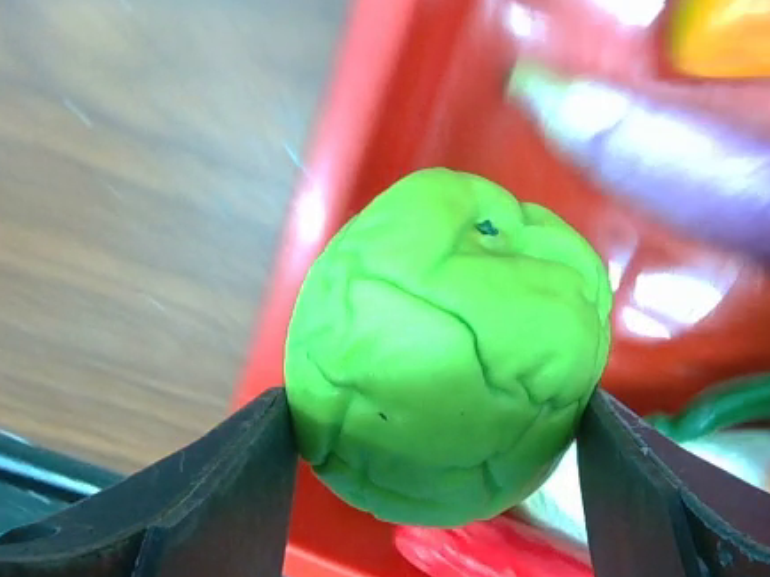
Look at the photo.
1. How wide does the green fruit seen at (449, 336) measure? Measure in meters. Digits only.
0.057
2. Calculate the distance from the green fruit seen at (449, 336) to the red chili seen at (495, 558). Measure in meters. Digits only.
0.116
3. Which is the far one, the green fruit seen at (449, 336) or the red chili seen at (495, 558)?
red chili
